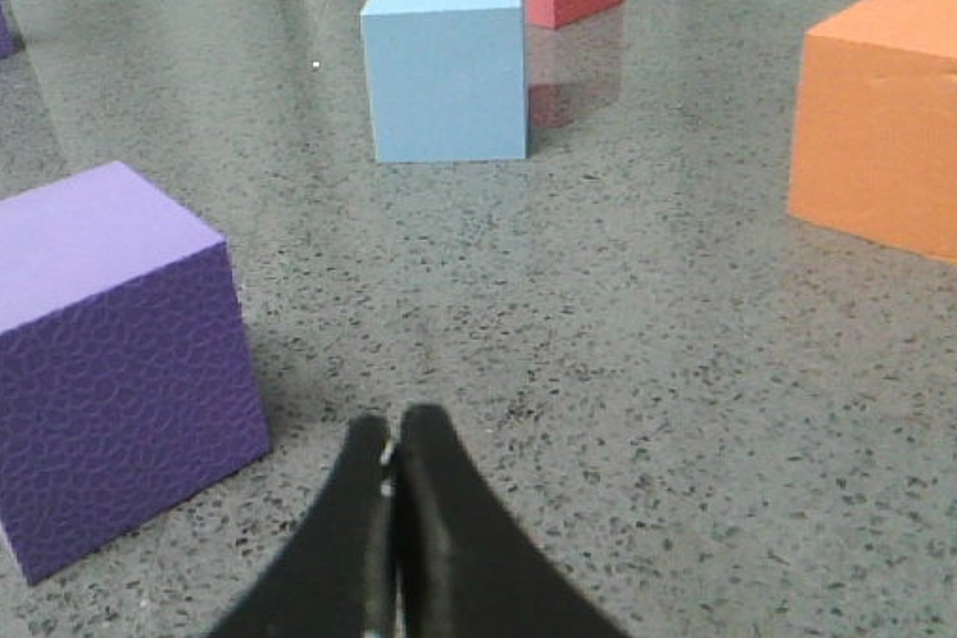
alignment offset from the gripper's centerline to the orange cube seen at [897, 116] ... Right 139 mm / up 7 mm
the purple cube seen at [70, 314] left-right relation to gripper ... Left
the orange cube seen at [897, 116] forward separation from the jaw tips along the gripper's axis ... 163 mm
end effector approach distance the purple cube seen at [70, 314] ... 68 mm
